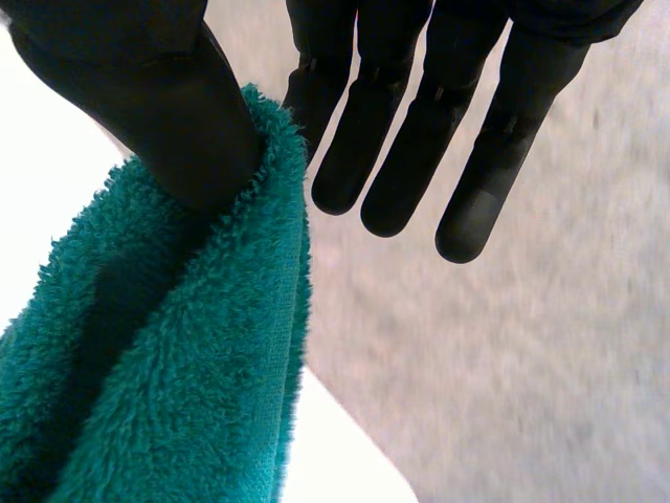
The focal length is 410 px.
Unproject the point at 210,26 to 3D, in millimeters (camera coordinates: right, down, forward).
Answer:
(-212, -389, 721)

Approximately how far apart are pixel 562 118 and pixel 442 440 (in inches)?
20.96

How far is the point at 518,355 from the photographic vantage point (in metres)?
0.637

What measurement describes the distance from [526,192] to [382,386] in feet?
1.259

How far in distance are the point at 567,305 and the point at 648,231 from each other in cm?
15.0

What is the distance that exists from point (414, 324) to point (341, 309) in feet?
0.399

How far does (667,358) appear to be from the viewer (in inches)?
23.20

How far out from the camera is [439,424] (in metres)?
0.673

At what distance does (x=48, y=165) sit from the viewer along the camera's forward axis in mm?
661

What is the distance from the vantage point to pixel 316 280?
706mm

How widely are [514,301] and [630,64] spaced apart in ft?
1.203

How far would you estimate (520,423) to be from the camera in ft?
2.109

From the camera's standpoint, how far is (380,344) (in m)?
0.687

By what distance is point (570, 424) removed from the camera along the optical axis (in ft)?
2.055

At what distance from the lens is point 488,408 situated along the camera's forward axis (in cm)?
65.3

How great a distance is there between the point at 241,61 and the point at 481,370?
0.653 metres

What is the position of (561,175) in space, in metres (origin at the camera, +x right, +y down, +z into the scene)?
(0.338, -0.106, 0.601)

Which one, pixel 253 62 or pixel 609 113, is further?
pixel 253 62

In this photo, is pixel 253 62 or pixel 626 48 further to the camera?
pixel 253 62

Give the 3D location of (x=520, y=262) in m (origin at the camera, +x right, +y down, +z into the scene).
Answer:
(0.288, 0.022, 0.626)
